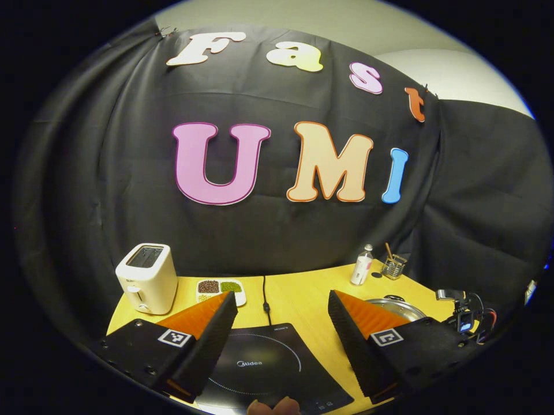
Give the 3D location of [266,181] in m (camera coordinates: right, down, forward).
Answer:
(-0.034, -0.095, 0.578)

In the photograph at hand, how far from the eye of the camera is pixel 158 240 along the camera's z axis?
0.539m

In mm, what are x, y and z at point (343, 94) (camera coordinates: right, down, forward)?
(254, -504, 554)

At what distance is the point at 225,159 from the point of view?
0.529 m

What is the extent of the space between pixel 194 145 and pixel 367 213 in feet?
2.395

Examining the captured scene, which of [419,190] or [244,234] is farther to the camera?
[419,190]

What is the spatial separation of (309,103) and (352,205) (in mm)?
472

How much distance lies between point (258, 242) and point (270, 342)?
386 millimetres

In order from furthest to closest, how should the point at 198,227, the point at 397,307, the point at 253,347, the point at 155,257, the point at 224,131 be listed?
the point at 198,227 > the point at 224,131 > the point at 155,257 > the point at 397,307 > the point at 253,347

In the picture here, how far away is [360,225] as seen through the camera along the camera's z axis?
74.0 centimetres

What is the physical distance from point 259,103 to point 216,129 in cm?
16.7

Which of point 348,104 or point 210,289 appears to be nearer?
point 210,289

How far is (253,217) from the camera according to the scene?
60.0cm

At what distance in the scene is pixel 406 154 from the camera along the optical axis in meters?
0.714

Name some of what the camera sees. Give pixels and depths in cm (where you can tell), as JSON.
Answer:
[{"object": "white toaster", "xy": [146, 279], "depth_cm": 32.6}, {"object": "black induction cooktop", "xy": [265, 369]}, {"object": "small white dish", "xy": [221, 288]}, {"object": "black cord", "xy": [265, 294]}]

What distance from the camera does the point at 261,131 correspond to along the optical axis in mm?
525

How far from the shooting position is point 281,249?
661 millimetres

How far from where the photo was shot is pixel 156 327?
6.3 cm
